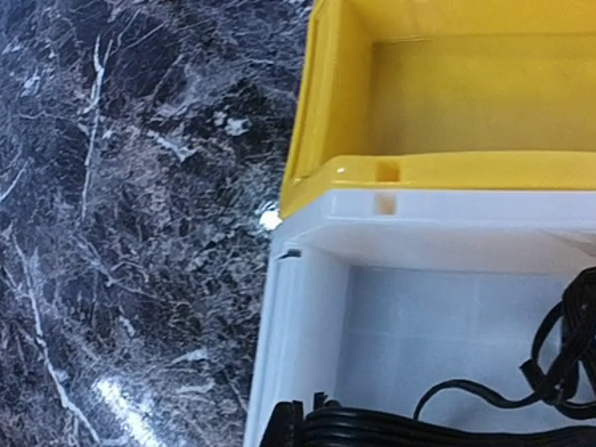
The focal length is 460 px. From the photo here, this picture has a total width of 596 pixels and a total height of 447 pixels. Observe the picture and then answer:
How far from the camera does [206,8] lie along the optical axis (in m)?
0.298

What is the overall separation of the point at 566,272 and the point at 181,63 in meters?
0.262

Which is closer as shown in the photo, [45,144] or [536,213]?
[536,213]

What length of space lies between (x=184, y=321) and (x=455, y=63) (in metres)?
0.193

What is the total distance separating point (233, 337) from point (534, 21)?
0.215 metres

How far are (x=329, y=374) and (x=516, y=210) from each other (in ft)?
0.349

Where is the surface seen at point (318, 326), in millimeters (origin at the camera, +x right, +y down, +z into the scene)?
(8, 39, 171)

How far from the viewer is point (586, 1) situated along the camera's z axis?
0.536ft

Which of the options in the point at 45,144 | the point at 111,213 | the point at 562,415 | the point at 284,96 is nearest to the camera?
the point at 562,415

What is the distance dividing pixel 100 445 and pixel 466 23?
30.8cm

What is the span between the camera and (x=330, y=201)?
13.4 cm

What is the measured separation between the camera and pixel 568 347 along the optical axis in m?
0.143

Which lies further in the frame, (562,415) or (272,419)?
(562,415)

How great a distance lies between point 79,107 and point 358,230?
284mm

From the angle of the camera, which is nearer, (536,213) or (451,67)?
(536,213)

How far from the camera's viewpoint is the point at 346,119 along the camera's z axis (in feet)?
0.644

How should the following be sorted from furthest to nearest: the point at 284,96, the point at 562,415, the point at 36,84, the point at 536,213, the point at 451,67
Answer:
the point at 36,84
the point at 284,96
the point at 451,67
the point at 562,415
the point at 536,213

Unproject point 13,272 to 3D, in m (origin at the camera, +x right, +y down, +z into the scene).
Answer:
(-0.218, 0.041, 0.304)

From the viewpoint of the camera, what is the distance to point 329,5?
0.645ft

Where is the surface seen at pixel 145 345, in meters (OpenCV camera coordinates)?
(-0.084, 0.069, 0.239)

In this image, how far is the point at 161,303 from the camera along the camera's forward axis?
24.2 centimetres

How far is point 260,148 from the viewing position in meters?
0.245

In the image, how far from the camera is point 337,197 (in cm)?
13.2
